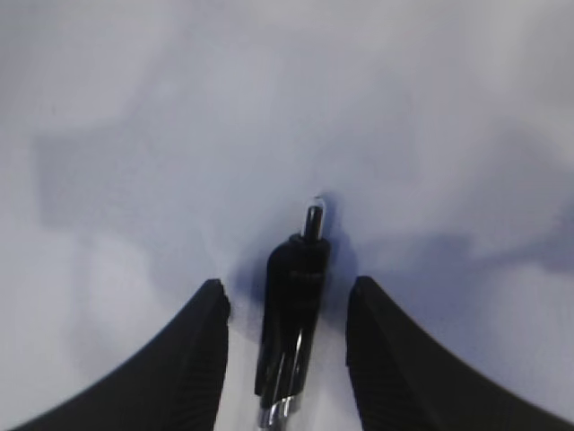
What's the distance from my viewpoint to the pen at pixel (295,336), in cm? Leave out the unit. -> 11.6
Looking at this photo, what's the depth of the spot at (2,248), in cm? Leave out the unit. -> 13.7
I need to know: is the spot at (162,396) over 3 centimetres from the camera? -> Yes
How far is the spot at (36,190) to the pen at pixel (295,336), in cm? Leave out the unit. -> 8.7
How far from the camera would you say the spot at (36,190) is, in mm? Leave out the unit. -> 131
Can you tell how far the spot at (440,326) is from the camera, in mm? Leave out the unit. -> 120
